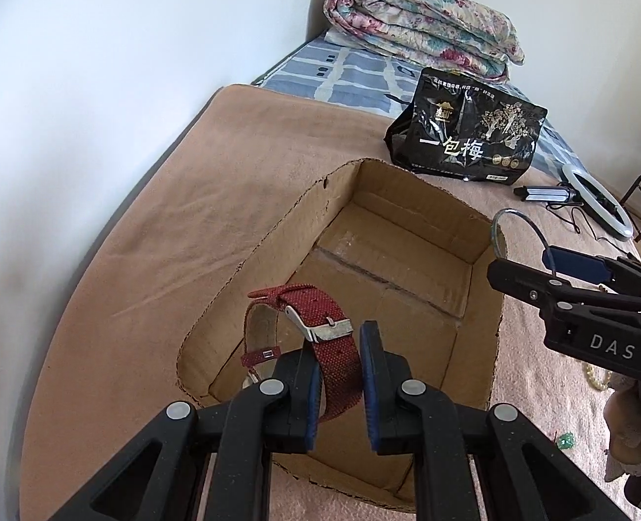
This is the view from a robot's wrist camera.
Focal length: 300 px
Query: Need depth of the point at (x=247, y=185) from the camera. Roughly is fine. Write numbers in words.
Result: thirteen inches
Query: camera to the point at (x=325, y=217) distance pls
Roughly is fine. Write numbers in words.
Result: eleven inches
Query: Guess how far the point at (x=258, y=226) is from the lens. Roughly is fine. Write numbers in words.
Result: twelve inches
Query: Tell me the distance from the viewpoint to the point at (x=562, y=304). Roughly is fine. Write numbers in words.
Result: four inches
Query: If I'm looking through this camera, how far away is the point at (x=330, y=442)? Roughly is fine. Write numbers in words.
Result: seven inches
